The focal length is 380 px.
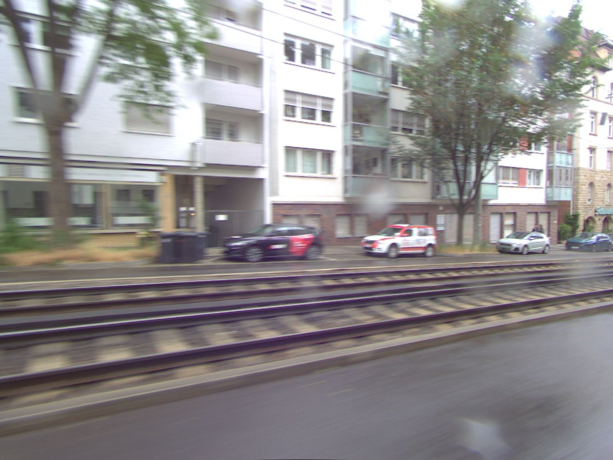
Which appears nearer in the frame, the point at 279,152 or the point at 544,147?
the point at 279,152

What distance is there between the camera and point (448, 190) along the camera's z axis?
2221 centimetres

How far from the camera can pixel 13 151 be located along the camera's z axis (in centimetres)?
1400

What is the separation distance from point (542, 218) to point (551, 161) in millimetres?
4821

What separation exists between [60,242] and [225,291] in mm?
7519

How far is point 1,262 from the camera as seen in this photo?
34.3 feet

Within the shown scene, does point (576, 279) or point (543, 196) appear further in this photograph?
point (543, 196)

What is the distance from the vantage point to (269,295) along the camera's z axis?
7060 mm

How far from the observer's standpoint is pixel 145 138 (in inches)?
642

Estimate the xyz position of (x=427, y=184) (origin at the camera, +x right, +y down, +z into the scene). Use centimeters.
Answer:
(832, -299, 2603)

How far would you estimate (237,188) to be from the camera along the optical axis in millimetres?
22042

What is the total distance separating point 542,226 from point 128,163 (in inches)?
1184

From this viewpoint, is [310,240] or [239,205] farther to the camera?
[239,205]

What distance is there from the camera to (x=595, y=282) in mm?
11235

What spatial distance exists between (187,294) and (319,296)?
252cm

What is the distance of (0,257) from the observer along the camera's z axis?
34.4 ft

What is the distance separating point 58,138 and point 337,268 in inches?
359

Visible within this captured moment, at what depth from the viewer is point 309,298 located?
23.9ft

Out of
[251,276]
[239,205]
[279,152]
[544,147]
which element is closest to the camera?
[251,276]

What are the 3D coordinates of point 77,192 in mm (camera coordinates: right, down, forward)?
(-14571, -2302, 23944)

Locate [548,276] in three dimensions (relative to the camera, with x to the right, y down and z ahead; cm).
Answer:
(704, 130, 1104)

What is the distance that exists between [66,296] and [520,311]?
8.13 metres

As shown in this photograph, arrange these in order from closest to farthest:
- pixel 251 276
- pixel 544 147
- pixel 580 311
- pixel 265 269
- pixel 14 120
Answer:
pixel 580 311, pixel 251 276, pixel 265 269, pixel 14 120, pixel 544 147
